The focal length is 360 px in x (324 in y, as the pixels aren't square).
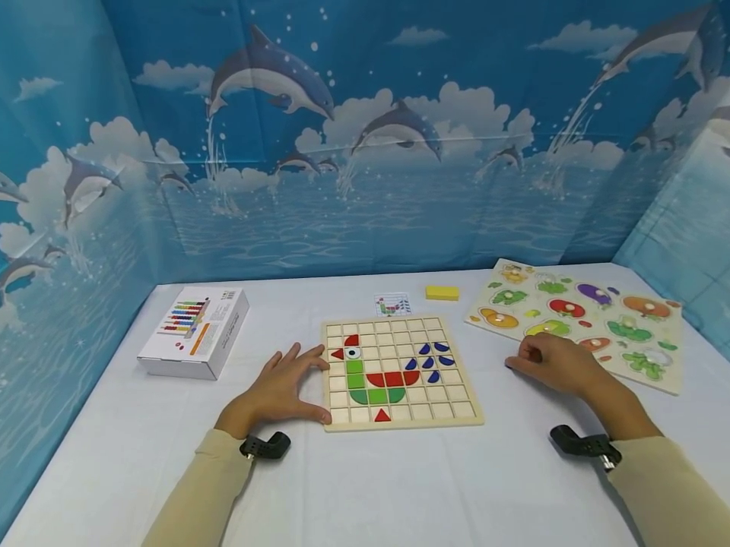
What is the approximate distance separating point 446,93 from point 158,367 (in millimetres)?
673

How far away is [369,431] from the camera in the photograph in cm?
51.8

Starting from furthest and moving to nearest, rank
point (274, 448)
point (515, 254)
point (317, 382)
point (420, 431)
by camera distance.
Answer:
1. point (515, 254)
2. point (317, 382)
3. point (420, 431)
4. point (274, 448)

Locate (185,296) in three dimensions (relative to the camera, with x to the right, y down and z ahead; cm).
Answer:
(-34.7, 5.1, 66.5)

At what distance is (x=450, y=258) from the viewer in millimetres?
827

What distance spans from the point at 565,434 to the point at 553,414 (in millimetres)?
50

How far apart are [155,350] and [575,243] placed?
835mm

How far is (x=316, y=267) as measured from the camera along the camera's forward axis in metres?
0.816

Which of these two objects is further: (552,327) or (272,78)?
(552,327)

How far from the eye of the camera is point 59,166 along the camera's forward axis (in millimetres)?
431

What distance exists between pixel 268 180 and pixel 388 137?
0.221m

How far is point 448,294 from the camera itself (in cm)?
73.2

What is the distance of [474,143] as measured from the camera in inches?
25.31

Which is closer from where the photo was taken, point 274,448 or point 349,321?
point 274,448

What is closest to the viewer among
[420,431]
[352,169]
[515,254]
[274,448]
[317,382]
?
[274,448]

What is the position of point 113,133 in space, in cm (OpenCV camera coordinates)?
(-40.1, -24.9, 53.3)

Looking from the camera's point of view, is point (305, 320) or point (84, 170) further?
point (305, 320)

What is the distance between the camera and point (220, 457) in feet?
1.398

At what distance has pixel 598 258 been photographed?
0.851 metres

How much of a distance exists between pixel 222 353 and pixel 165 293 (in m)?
0.263

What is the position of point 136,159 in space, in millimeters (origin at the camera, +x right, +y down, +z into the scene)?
(-394, -220, 579)

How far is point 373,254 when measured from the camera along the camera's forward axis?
2.643 ft

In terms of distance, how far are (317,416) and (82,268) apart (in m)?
0.432
